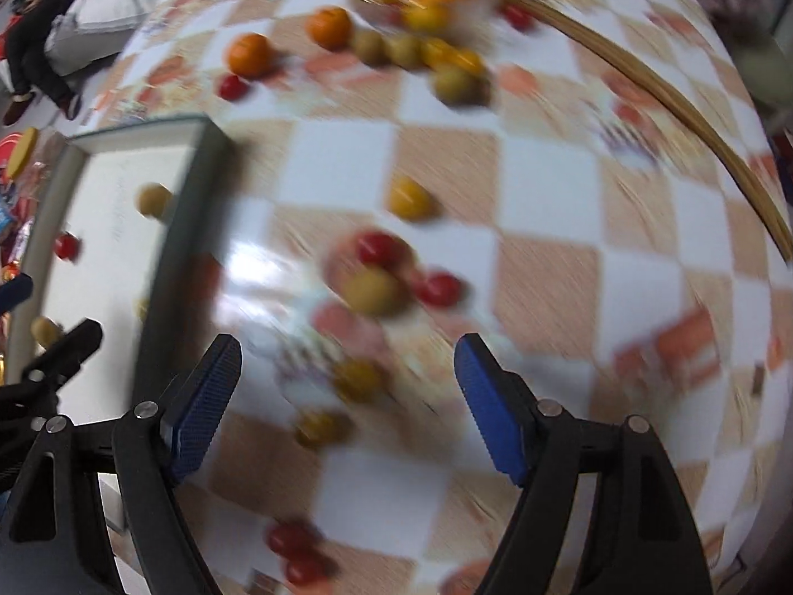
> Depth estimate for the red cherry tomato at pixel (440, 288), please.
0.157 m
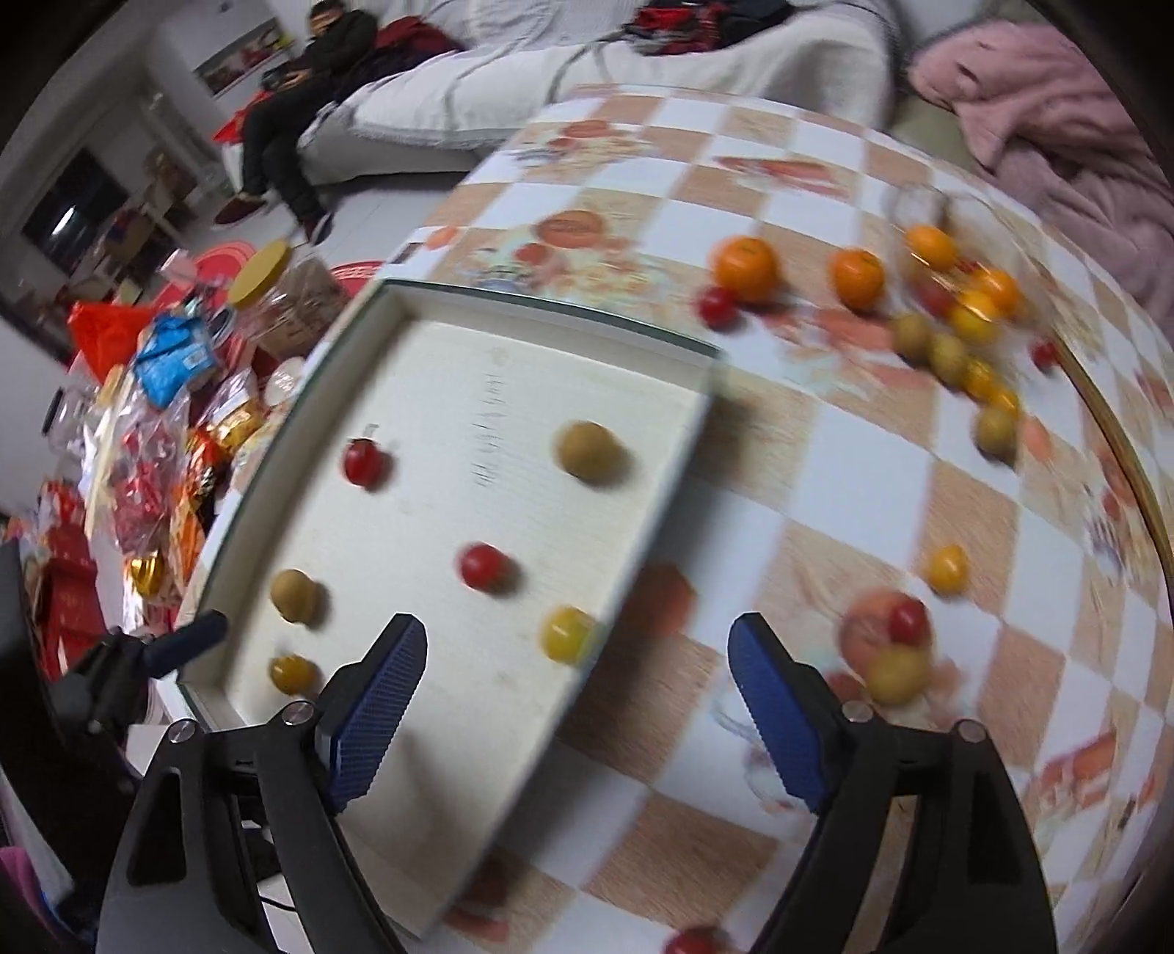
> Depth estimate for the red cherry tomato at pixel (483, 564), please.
0.179 m
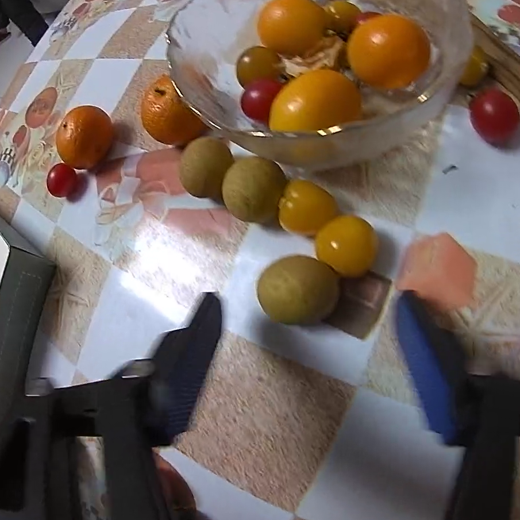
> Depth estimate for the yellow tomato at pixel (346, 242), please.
0.120 m
